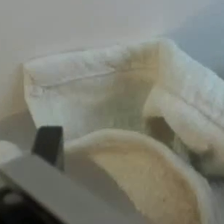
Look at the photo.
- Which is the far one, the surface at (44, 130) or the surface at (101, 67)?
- the surface at (101, 67)
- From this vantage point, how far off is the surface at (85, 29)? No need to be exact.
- 9 in
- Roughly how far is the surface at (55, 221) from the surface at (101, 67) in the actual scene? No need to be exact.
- 6 in
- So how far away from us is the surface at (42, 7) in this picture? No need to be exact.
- 8 in
